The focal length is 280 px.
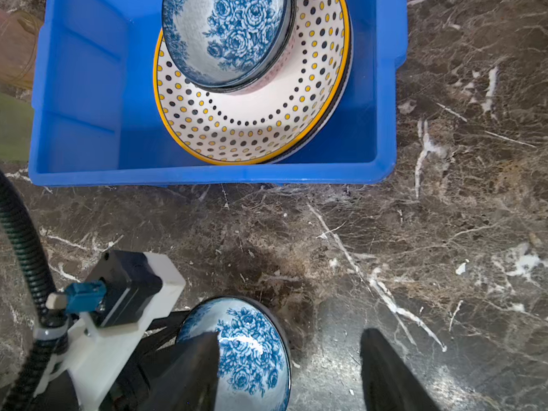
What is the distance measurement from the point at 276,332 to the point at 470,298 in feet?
0.561

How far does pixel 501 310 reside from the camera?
23.0 cm

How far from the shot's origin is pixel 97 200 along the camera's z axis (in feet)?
1.339

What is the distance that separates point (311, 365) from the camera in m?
0.289

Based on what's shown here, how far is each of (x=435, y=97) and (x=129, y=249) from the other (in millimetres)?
395

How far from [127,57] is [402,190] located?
396 millimetres

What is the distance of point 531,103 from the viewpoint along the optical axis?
223 millimetres

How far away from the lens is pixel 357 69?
273 mm

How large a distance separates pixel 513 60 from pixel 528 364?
24.1cm

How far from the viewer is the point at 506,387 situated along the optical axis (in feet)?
0.747

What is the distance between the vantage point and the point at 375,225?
0.268 m

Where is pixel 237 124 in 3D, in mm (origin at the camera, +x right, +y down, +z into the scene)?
(-36, -79, 286)

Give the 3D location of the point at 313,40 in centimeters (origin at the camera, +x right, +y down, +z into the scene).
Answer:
(3.8, -14.8, 25.5)

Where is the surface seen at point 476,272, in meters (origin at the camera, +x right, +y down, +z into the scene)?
(0.177, 0.054, 0.237)

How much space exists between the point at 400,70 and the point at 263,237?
21.5cm

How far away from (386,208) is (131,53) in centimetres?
38.7

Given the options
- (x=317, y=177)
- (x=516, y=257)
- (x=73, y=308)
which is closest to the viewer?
(x=73, y=308)

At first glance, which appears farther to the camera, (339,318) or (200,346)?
(339,318)

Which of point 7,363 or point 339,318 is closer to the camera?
point 339,318

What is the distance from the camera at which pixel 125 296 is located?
16.4 cm

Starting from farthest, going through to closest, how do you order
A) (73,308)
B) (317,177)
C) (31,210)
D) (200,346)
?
(31,210) > (317,177) > (73,308) > (200,346)

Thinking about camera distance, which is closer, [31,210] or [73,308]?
[73,308]

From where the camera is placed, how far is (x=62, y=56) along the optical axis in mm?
320
